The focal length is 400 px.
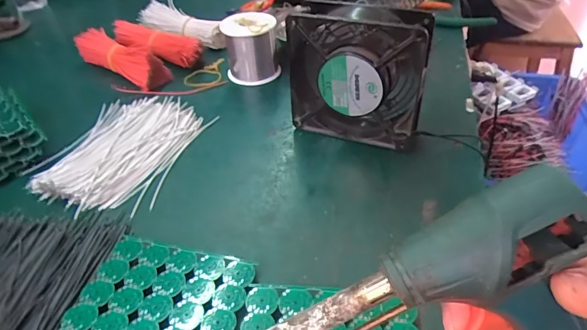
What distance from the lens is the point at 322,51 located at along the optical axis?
1.153 feet

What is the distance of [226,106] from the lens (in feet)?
1.508

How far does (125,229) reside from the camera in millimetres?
314

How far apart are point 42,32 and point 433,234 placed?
750mm

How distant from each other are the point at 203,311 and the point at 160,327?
0.091 feet

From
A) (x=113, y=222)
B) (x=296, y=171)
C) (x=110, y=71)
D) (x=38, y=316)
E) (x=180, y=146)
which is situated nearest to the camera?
(x=38, y=316)

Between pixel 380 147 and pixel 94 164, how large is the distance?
26.6 centimetres

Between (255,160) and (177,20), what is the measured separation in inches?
13.20

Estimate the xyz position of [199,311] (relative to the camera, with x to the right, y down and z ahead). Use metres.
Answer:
(-0.060, 0.094, 0.256)

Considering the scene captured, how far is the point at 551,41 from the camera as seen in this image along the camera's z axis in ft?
4.134

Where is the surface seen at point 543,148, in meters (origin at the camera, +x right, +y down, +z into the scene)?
(0.547, -0.036, 0.876)

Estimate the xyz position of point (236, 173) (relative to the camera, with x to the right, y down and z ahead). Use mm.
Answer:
(-53, 8, 367)

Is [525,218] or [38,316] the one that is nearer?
[525,218]

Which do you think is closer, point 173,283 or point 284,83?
point 173,283

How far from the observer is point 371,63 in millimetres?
334

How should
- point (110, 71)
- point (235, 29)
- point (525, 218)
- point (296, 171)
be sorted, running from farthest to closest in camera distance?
point (110, 71) > point (235, 29) > point (296, 171) > point (525, 218)

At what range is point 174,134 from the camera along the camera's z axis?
40.9 centimetres

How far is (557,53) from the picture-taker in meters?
1.273

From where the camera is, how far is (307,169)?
36.6 cm

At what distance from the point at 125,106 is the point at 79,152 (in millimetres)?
97

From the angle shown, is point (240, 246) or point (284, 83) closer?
point (240, 246)

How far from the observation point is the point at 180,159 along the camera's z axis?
0.390m

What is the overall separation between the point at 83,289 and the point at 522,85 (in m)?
1.111
